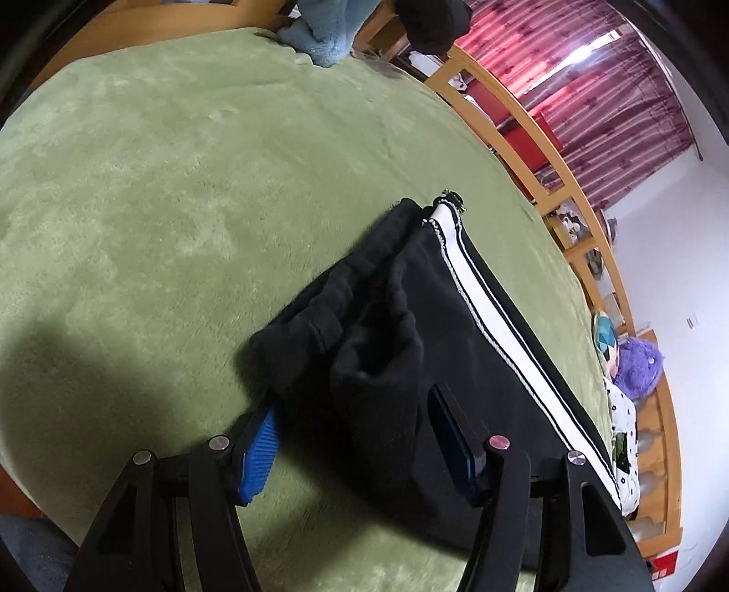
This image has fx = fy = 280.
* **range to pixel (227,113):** 0.149 m.
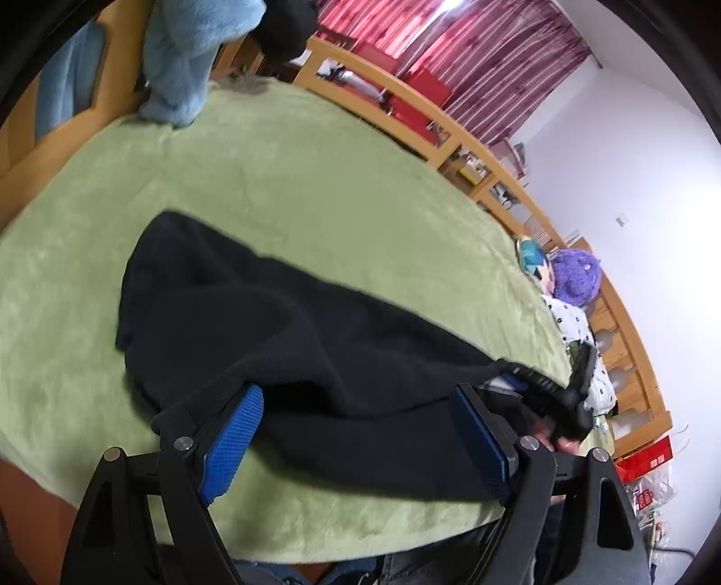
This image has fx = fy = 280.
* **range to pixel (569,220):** 1.503 m.
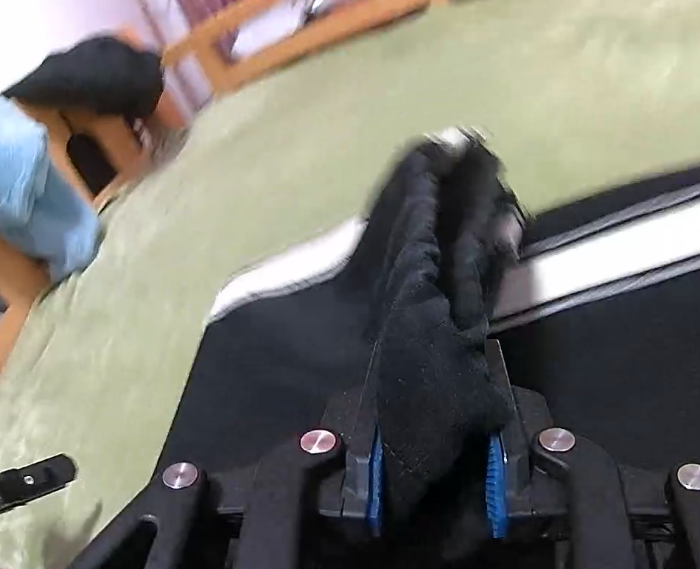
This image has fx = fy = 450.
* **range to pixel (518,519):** 0.063 m.
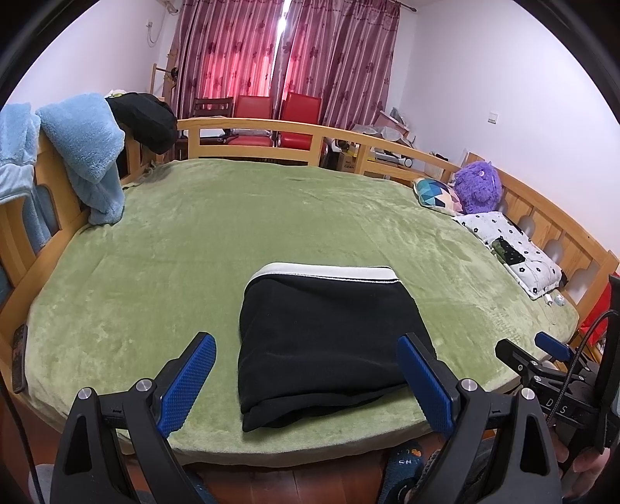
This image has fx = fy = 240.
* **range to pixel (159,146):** 0.775 m.
